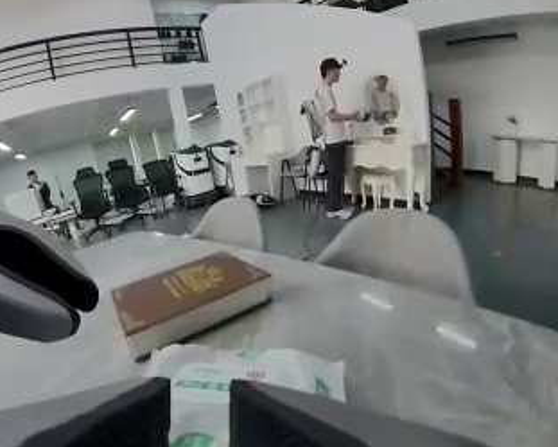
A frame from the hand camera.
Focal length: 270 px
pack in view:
Yes.
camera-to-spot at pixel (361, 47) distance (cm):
322
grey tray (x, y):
Not in this picture.
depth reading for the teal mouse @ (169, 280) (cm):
Not found.
